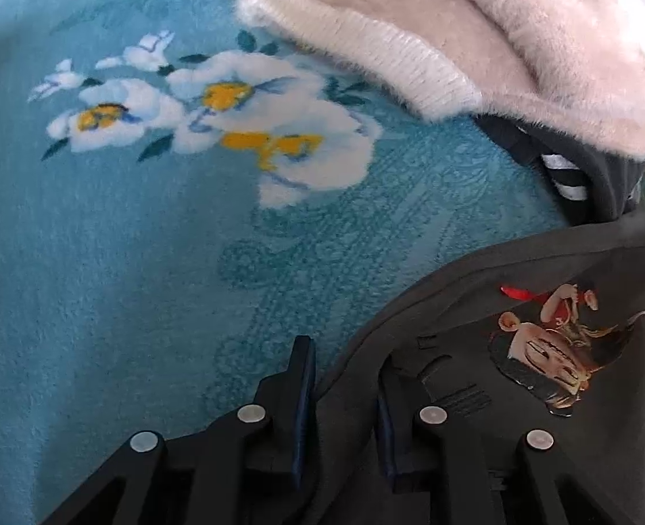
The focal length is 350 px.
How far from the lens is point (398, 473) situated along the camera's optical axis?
0.064 metres

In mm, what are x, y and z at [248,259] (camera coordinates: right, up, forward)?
(-29, 1, 138)

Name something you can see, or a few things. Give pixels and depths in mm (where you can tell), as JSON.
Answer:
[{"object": "teal floral bedspread", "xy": [99, 251], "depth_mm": 122}, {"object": "dark grey sweatshirt", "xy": [530, 424]}]

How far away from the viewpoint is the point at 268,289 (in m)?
0.136

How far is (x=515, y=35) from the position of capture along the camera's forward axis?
13.6cm

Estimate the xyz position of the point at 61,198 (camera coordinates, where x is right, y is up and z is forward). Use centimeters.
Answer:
(-11.6, 2.7, 12.4)

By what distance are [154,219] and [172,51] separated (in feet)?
0.362

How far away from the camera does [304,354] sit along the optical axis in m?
0.108

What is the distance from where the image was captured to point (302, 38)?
178mm

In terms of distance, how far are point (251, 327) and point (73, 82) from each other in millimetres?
168

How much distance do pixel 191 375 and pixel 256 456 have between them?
0.059 meters

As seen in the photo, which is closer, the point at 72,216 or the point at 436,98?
the point at 72,216

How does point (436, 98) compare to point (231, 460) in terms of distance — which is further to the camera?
point (436, 98)

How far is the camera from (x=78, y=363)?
0.106 meters

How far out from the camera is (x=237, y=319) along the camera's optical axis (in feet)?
0.424

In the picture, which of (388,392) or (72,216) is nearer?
(388,392)

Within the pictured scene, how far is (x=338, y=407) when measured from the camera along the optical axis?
0.327ft

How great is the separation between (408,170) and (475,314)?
0.081m
